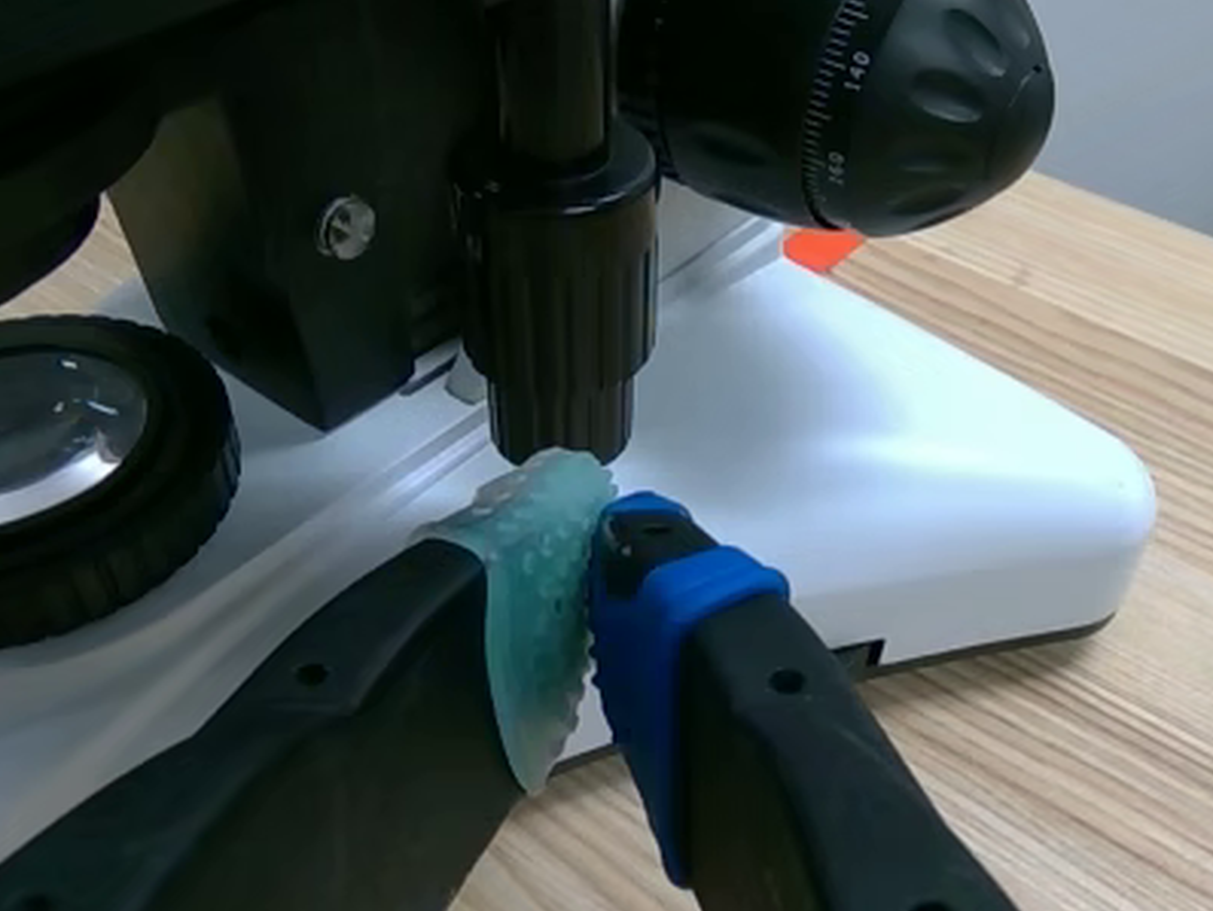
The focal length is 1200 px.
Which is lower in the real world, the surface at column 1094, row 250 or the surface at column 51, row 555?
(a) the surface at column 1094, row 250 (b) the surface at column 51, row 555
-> (a) the surface at column 1094, row 250
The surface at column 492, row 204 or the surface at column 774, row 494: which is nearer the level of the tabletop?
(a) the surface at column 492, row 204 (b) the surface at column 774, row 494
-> (b) the surface at column 774, row 494
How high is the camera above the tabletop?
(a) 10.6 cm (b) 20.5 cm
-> (b) 20.5 cm
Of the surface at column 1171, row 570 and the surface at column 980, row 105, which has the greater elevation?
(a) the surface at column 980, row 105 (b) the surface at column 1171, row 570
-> (a) the surface at column 980, row 105
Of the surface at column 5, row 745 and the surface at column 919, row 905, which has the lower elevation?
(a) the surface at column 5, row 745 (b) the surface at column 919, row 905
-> (a) the surface at column 5, row 745
